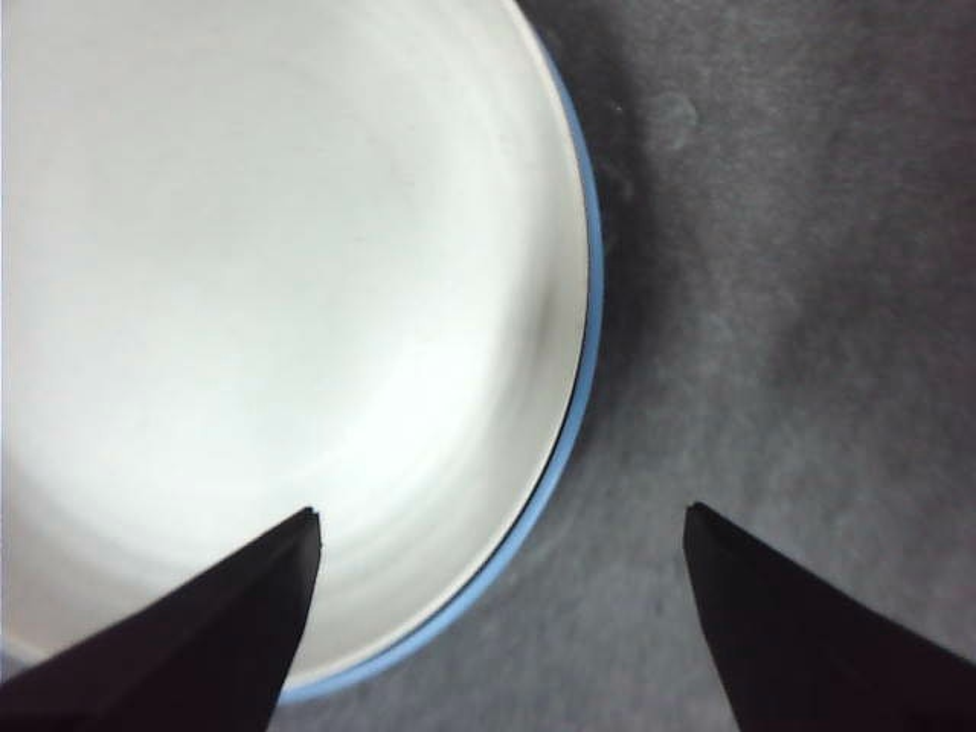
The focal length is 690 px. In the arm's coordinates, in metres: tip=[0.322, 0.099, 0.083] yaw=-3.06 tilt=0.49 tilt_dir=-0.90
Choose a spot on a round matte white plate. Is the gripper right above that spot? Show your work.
Round matte white plate: at (299, 278)
Spot straight below the gripper: (540, 503)
Offset right in the image ≈ -0.068 m
Offset up in the image ≈ 0.053 m
Image right, in the arm's axes = (cos(yaw), sin(yaw)) = (cos(-3.06), sin(-3.06)) = (-0.997, -0.082)
Image up, in the arm's axes = (-sin(yaw), cos(yaw)) = (0.082, -0.997)
Move = offset right × image right + offset up × image up = -0.068 × (-0.997, -0.082) + 0.053 × (0.082, -0.997) = (0.072, -0.047) m
Goal = tip + move = (0.322, 0.099) + (0.072, -0.047) = (0.394, 0.052) m
Distance to move = √(0.072² + (-0.047)²) = 0.086 m
Lined up (within 0.02 m)? 0.086 ≥ 0.02, so no
